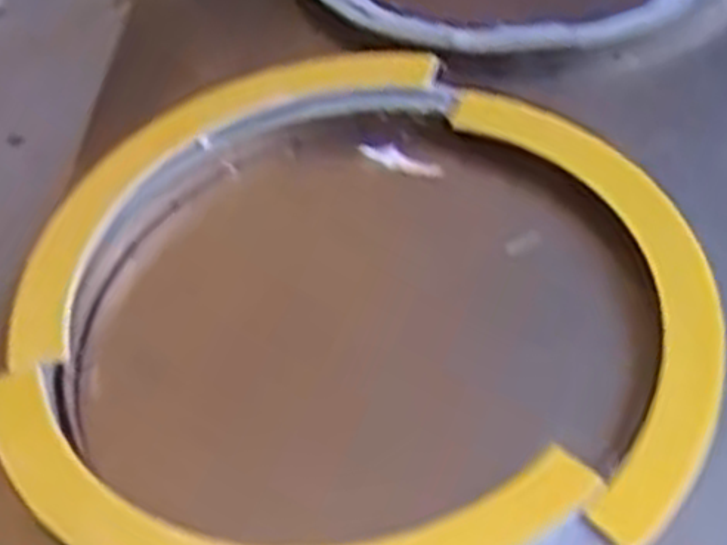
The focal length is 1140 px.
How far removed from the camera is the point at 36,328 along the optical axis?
57.5 centimetres

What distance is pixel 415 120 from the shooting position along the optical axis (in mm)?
652

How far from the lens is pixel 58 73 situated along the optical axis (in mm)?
1958

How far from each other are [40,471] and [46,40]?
161.4 cm

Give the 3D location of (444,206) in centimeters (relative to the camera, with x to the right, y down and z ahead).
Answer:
(4.5, -3.7, 63.3)

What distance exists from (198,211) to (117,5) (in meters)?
1.465

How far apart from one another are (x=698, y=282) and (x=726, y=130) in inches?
5.11

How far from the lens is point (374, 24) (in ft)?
2.358

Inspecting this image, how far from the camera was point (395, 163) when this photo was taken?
2.139 ft

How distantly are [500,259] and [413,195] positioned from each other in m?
0.069

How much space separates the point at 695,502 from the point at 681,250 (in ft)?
0.419

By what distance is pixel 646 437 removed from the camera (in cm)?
49.7

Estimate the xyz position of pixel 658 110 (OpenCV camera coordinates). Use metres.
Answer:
(0.171, -0.094, 0.650)

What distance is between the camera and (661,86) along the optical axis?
66.8 cm

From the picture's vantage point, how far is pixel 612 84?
0.667 metres

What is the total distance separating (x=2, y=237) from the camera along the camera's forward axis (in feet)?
6.264

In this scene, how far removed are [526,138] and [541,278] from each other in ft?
0.274

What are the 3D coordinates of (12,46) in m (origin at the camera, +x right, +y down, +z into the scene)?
(-0.600, -0.389, 2.031)
